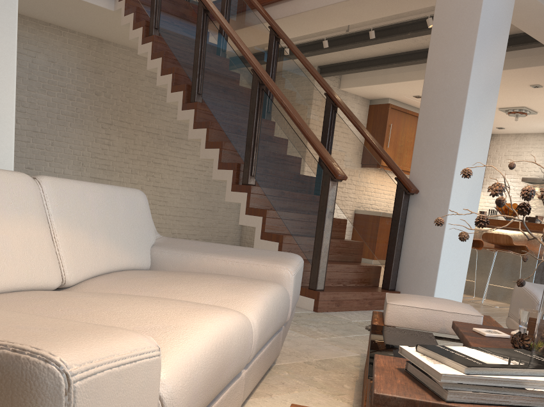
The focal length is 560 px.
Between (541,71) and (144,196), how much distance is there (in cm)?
624

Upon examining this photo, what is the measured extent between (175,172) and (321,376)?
24.5 ft

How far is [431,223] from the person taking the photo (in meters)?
4.69

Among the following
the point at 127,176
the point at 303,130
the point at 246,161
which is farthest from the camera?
the point at 127,176

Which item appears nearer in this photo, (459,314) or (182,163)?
(459,314)

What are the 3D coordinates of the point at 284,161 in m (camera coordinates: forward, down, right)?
(4.75, -0.34, 0.10)

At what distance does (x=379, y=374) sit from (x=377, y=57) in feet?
25.3

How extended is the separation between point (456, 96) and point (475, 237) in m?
2.51

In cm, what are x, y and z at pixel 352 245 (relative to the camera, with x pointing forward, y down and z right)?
(513, 38, 74)

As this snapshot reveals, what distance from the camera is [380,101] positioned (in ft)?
32.8

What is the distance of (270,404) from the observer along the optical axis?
2031 millimetres

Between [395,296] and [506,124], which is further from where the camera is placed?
[506,124]

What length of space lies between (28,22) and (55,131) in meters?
1.38

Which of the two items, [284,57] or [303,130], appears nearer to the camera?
[303,130]

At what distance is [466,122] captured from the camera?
4618 millimetres

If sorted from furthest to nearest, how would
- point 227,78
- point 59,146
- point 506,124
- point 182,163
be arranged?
1. point 506,124
2. point 182,163
3. point 59,146
4. point 227,78

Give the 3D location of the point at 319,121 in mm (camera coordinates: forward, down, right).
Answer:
(5785, -797, 476)

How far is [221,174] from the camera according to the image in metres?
5.36

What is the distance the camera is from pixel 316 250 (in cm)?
430

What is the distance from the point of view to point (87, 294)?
1.62 m

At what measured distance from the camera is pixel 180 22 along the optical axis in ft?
20.5

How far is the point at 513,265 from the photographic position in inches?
245

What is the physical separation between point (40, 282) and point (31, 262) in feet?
0.22
